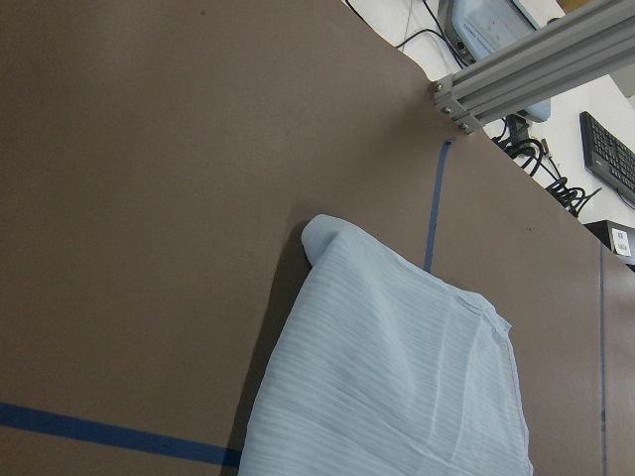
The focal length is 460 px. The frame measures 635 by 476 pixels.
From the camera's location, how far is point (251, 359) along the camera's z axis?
31.1 centimetres

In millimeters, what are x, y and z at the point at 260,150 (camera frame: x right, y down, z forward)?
(-43, -68, 348)

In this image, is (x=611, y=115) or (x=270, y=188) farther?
(x=611, y=115)

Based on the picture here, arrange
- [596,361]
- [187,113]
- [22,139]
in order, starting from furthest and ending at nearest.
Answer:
[596,361] > [187,113] > [22,139]

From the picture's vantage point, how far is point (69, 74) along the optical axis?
0.27 m

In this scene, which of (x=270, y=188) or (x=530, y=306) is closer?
(x=270, y=188)

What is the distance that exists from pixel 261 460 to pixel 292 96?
0.27m

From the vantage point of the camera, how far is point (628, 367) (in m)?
0.72

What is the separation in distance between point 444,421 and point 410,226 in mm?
181

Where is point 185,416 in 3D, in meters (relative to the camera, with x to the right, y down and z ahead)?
(-0.080, 0.105, 0.276)

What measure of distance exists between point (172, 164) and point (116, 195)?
4.3 centimetres

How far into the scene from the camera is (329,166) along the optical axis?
39.1 cm

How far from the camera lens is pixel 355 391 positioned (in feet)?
1.14

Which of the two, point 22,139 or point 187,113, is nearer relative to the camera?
point 22,139

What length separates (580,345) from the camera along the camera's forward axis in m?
0.63

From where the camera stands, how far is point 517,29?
2.863ft

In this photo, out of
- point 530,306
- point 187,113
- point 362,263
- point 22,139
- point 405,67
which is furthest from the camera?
point 530,306

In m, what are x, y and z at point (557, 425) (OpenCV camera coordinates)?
(0.285, 0.221, 0.548)

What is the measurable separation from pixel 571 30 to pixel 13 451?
48.8 cm

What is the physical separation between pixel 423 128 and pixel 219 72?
0.770 ft

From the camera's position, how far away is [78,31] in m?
0.28

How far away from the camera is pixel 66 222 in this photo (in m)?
0.26

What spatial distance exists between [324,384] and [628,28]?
1.221ft
